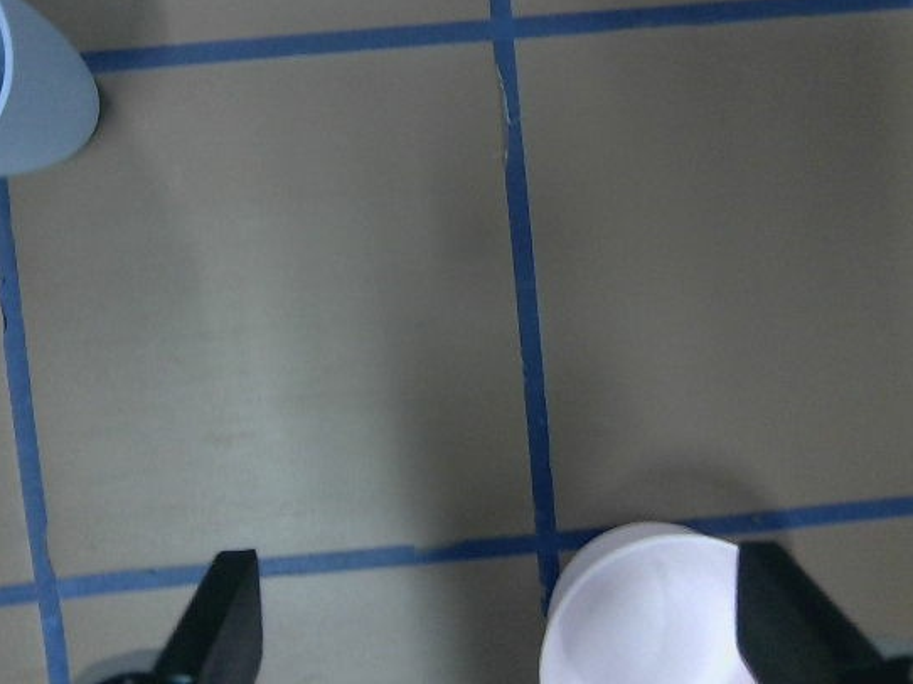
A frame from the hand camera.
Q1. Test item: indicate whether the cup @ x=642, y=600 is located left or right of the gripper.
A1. Right.

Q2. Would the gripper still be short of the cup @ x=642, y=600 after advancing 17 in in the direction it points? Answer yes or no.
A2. No.

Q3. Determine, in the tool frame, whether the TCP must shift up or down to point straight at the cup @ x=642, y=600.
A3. Down.

